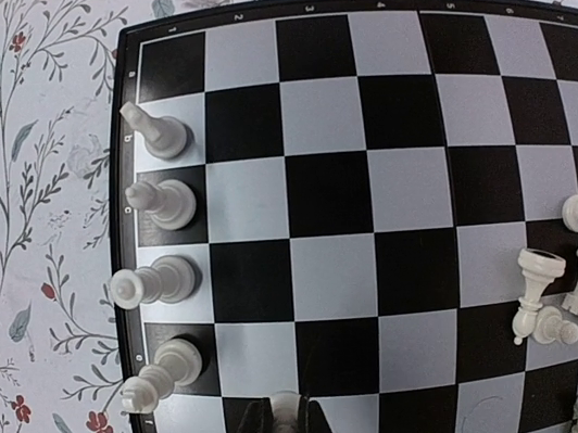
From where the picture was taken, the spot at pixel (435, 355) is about 12.9 centimeters away.
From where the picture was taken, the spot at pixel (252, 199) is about 14.1 centimeters away.
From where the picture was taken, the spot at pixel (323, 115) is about 14.1 centimeters away.
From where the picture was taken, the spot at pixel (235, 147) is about 14.3 centimeters away.
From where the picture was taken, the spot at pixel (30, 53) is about 18.0 centimeters away.
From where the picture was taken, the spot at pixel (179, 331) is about 14.0 centimeters away.
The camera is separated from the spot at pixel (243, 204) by 14.1 centimeters.
